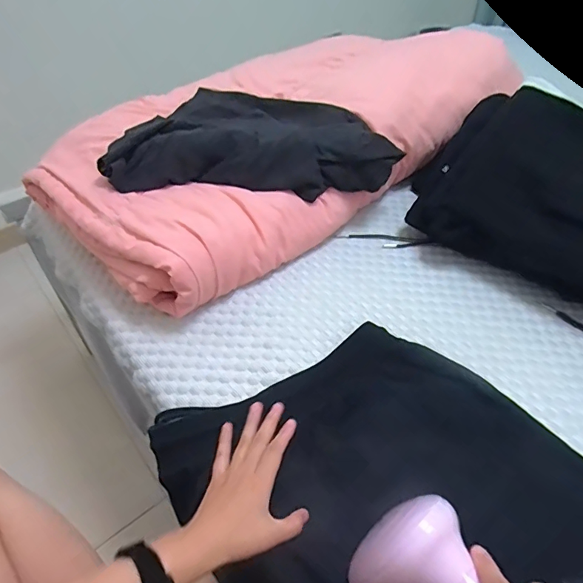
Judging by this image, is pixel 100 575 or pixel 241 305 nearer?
pixel 100 575

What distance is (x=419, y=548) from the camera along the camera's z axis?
0.334 metres

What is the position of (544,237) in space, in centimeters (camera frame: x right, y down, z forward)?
(37.7, -8.1, 67.9)

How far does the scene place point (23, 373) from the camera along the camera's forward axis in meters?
1.260

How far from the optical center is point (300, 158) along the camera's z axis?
658mm

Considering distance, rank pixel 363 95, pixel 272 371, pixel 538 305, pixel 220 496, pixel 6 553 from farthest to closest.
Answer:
pixel 363 95, pixel 538 305, pixel 272 371, pixel 220 496, pixel 6 553

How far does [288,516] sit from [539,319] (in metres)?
0.435

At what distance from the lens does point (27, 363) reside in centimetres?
128.1

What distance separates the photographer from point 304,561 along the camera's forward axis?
45.7 centimetres

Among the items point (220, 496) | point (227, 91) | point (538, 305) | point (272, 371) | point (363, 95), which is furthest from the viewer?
point (227, 91)

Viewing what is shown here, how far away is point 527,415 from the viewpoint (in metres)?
0.535

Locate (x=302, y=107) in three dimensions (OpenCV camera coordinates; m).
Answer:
(0.019, -0.323, 0.800)

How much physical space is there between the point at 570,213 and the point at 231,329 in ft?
1.696

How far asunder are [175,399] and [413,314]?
34.6 centimetres

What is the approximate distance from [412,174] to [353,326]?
1.179 ft

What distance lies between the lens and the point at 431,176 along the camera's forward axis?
2.422 feet

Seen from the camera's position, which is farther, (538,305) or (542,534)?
(538,305)

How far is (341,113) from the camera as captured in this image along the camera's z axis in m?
0.763

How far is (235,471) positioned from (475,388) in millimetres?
300

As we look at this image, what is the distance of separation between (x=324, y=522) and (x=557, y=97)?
0.663m

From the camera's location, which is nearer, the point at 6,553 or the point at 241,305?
the point at 6,553

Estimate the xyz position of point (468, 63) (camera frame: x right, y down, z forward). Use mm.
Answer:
(314, -405, 808)

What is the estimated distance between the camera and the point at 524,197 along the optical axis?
68.7cm
